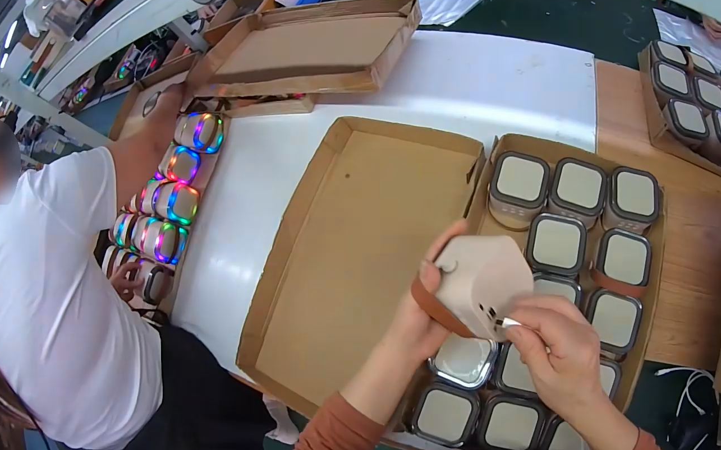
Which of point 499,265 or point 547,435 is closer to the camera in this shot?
point 499,265

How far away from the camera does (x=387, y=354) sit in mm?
331

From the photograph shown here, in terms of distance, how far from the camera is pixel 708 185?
39.9cm

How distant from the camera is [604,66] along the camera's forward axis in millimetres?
539

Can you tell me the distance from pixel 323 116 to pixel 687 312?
0.807 metres

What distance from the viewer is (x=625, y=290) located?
1.204ft

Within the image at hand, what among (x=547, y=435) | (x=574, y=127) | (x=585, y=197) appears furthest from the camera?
(x=574, y=127)

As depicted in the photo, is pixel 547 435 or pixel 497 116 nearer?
pixel 547 435

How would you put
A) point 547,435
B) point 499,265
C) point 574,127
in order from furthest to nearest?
point 574,127, point 547,435, point 499,265

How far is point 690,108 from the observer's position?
1.245 feet

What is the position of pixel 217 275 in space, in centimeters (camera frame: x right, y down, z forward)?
(-32.9, 10.6, 73.3)

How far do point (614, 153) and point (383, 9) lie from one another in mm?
574

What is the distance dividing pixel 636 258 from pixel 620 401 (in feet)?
0.700

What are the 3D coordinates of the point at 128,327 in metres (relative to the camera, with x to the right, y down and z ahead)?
(-0.374, 0.145, 0.438)

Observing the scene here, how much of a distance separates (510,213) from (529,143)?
122 millimetres

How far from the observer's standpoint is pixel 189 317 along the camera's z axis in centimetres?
70.6

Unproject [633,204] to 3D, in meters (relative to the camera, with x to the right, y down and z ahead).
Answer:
(0.389, -0.042, 0.382)

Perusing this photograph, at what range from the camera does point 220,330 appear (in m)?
0.688

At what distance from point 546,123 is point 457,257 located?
41.6 cm

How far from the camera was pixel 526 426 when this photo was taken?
0.363m

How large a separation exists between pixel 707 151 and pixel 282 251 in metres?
0.820

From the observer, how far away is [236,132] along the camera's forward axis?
2.632 feet
